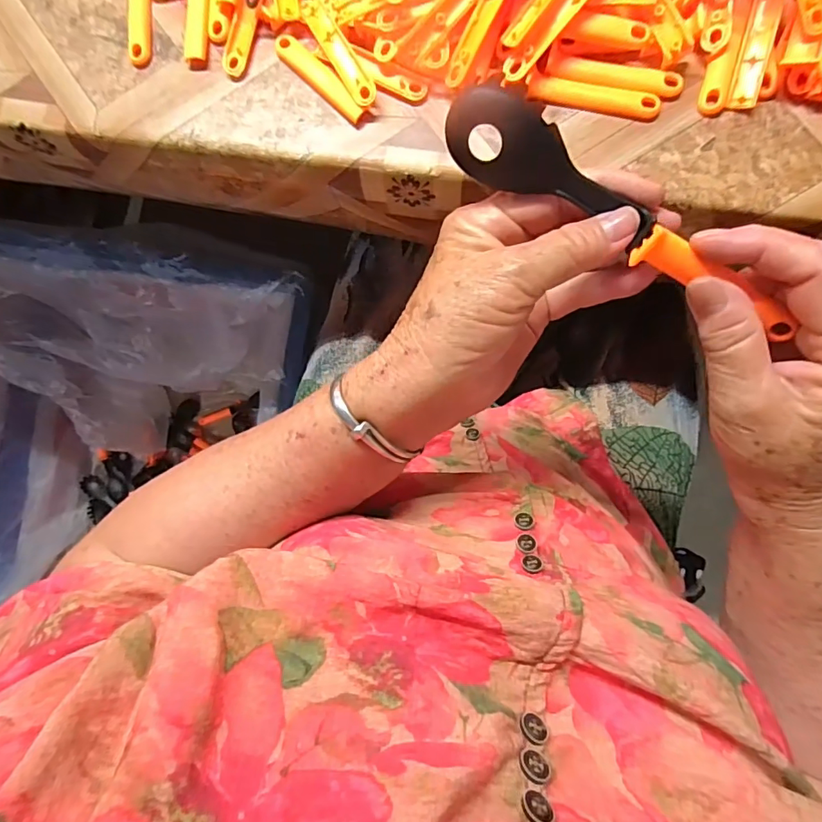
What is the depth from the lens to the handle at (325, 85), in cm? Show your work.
Edge pixels: (277, 38), (363, 116)
Physical size parallel to the image plane ≈ 7.1 cm
Size in pixels = sqrt((363 - 277)^2 + (116 - 38)^2) = 116 px
Focal length ≈ 480 px
Distance from the camera = focal length * physical size / size in pixels = 480 * 7.1 / 116 = 29.4 cm
